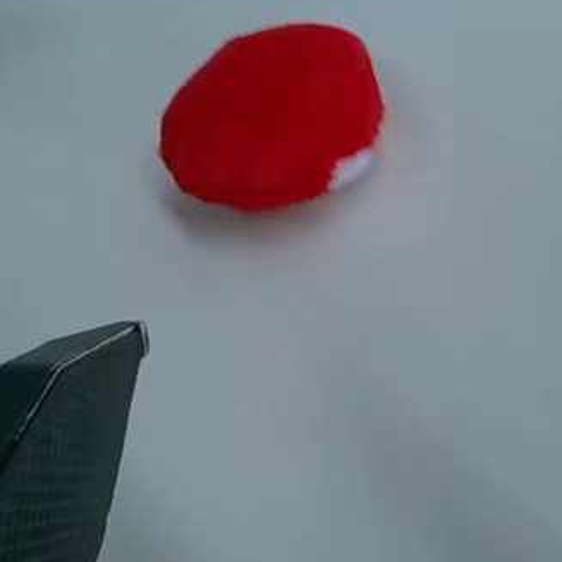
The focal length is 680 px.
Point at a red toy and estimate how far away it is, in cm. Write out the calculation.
Location: (275, 114)
Endpoints: (161, 152), (380, 87)
Size in the image = sqrt((380 - 161)**2 + (152 - 87)**2) = 228 px
True size ~ 6.7 cm
Distance = focal length * true size / size in the image = 680 * 6.7 / 228 = 20.0 cm
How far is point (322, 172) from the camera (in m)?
0.18
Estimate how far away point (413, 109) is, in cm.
22.7
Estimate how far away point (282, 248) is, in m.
0.20
